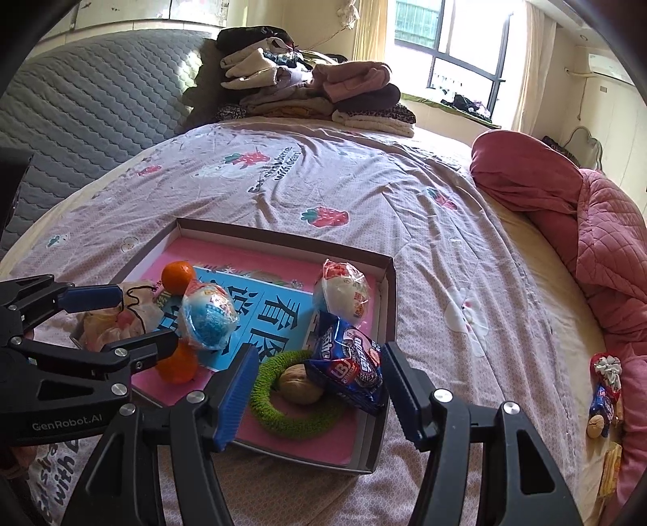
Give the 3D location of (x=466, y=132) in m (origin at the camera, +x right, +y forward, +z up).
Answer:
(1.566, 1.966, 1.620)

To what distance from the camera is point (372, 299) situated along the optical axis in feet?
0.869

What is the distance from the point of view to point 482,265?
13.19 inches

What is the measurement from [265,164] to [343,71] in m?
0.773

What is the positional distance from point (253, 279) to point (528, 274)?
0.454 m

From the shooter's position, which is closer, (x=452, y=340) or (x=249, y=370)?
(x=249, y=370)

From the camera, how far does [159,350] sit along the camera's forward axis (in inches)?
4.69

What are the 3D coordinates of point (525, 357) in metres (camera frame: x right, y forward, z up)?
(0.246, 0.214, -0.090)

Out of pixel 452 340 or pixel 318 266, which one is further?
pixel 318 266

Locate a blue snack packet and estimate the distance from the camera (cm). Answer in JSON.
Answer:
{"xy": [348, 360], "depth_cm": 15.6}

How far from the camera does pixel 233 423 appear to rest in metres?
0.077

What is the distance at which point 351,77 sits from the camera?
0.812 metres

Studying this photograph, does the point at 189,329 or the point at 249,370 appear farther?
the point at 189,329

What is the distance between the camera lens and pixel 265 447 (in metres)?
0.151

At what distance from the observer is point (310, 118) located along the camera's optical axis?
98.2cm

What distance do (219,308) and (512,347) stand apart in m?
0.311

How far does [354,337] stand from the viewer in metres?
0.182

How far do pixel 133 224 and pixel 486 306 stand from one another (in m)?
0.554
